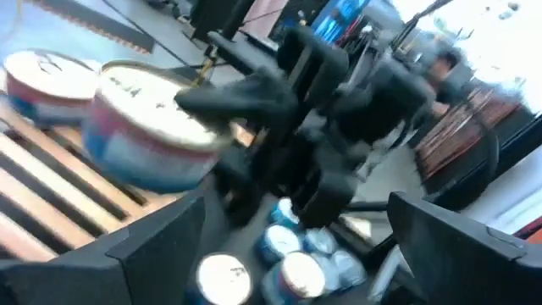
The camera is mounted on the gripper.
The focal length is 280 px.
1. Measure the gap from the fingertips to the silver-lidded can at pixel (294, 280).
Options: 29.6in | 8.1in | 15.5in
15.5in
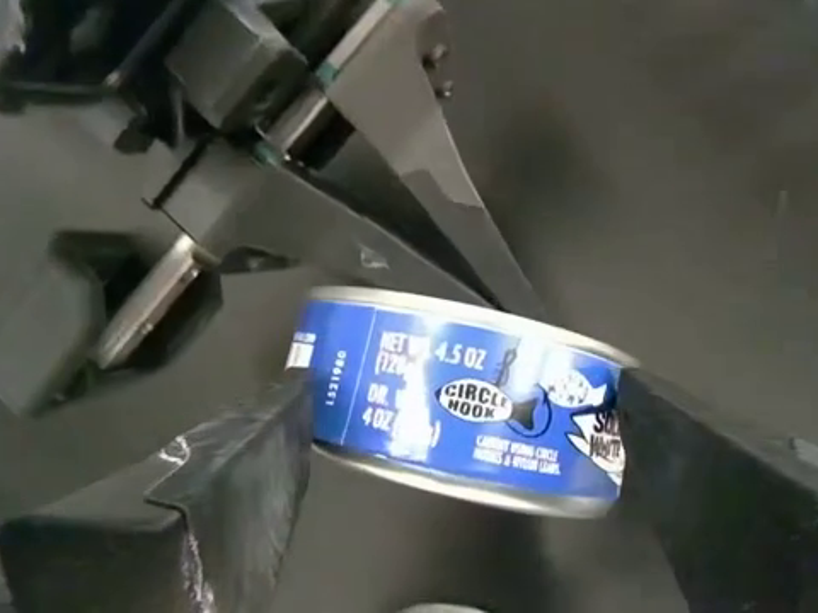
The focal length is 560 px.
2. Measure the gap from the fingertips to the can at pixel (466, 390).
0.5in
